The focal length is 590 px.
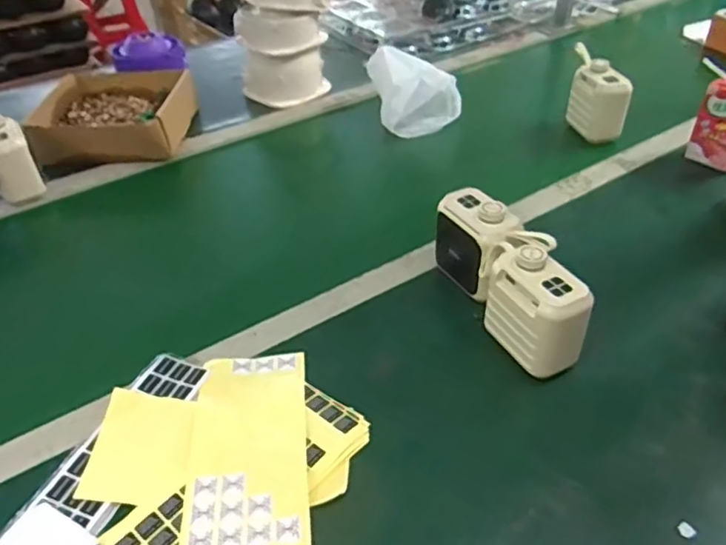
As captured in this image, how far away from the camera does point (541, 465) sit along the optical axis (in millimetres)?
480

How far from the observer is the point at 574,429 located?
0.50 meters

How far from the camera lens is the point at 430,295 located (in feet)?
2.07

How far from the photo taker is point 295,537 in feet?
1.41

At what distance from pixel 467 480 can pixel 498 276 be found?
17.7 centimetres

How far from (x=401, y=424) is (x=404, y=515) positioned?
0.08 meters

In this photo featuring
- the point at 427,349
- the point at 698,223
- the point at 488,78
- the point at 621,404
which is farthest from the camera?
the point at 488,78

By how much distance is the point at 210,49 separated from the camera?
53.03 inches

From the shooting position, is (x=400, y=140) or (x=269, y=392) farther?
(x=400, y=140)

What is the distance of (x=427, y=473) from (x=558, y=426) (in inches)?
4.83

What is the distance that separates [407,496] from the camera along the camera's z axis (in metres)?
0.45

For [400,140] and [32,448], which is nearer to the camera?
[32,448]

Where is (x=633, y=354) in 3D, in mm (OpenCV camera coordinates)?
(252, 76, 552)

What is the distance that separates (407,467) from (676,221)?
48.1 cm

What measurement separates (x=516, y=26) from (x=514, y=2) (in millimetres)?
99

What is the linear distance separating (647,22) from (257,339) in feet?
5.10

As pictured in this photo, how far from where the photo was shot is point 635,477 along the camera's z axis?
0.46 meters

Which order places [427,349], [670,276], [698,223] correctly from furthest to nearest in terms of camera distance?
[698,223] > [670,276] > [427,349]

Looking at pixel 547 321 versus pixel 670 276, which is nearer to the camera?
pixel 547 321

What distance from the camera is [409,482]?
464 mm

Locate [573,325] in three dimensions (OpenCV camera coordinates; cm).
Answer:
(18.0, 4.5, 50.6)

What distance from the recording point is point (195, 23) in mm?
1698

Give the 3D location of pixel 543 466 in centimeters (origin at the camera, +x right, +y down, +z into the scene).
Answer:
(14.6, 15.7, 47.8)
